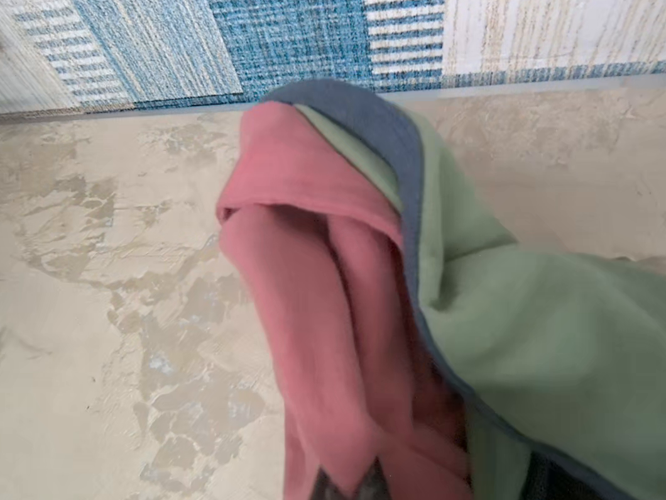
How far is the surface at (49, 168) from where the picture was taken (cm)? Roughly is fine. 45
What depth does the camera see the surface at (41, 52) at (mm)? 444
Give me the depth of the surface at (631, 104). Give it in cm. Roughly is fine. 35
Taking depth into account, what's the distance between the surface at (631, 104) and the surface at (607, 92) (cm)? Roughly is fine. 2
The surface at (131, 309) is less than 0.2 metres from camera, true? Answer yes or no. no
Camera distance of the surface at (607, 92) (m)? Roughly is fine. 0.36
